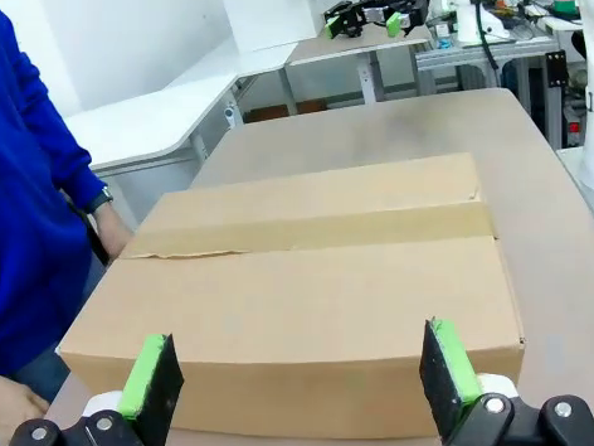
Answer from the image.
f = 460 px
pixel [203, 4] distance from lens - 285 cm.
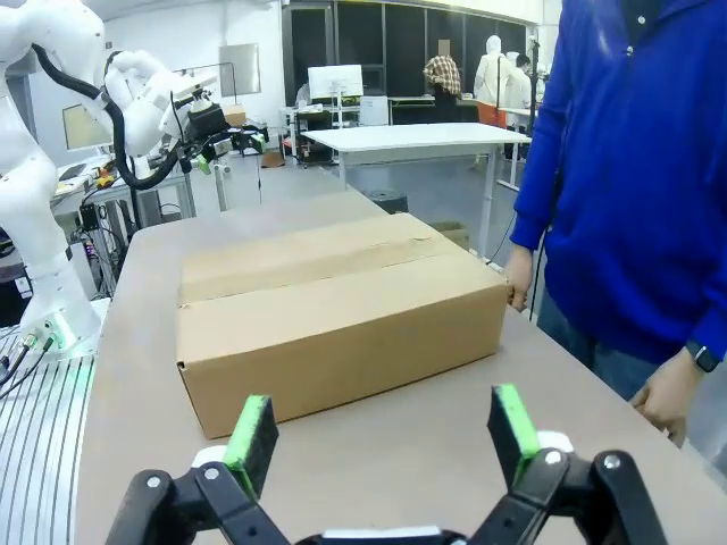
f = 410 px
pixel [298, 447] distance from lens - 37 cm.
